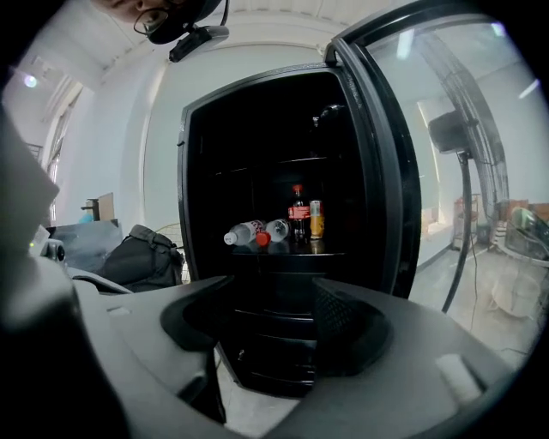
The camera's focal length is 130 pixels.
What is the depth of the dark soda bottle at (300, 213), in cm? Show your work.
True span ~ 5.9 cm
Endpoints: (288, 213), (310, 213)
Span in pixels = 310 - 288 = 22 px
Depth = focal length * true span / span in pixels = 130 * 5.9 / 22 = 34.9 cm
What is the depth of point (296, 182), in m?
0.505
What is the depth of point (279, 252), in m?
0.303
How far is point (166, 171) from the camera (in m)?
0.842
